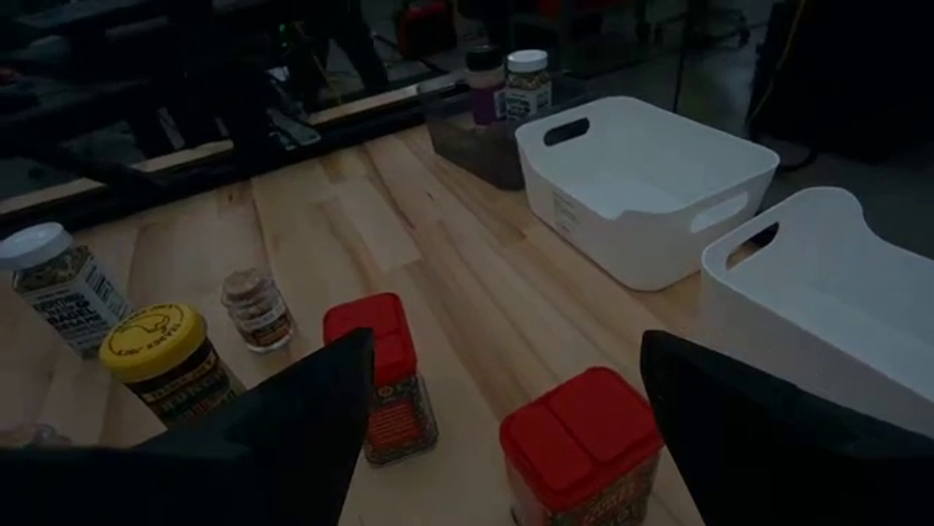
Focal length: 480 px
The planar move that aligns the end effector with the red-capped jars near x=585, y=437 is 3.8 centimeters to the right and 8.2 centimeters down.
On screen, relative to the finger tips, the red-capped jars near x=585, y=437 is lower.
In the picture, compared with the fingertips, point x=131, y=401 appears lower.
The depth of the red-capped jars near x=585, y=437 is 19.9 centimeters.
